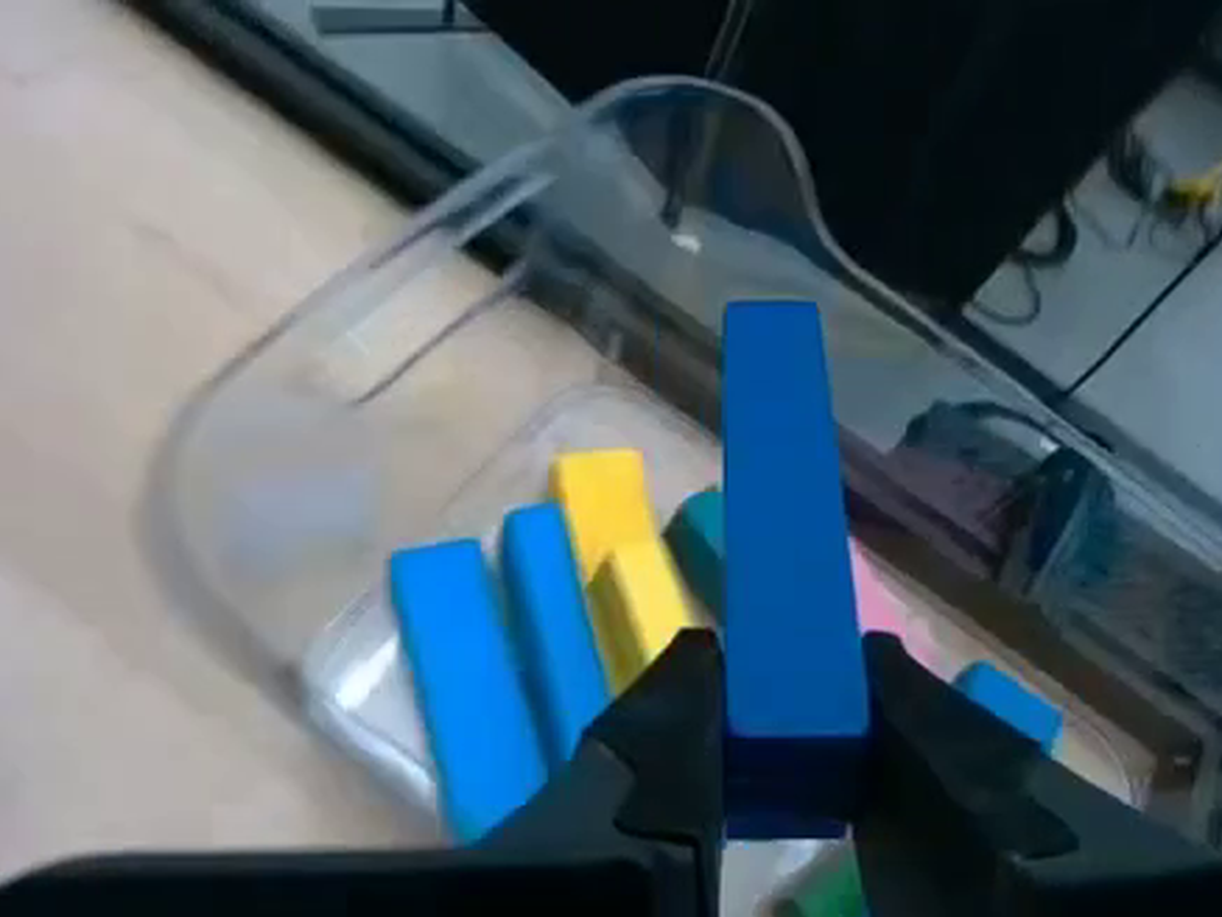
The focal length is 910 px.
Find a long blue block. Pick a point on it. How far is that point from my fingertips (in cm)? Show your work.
Where the fingertips would meet: pixel (799, 661), depth ≈ 10.9 cm
Long blue block: pixel (778, 504), depth ≈ 10.4 cm
Forward = object depth - fingertip depth = 10.4 - 10.9 = -0.5 cm
Right of the fingertips ≈ -0.3 cm
Down from the fingertips ≈ -1.9 cm
Distance = √(forward² + right² + down²) = √((-0.5)² + (-0.3)² + (-1.9)²) = 2.0 cm
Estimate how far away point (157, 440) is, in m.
0.240
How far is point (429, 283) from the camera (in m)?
0.291
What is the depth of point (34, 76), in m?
0.278
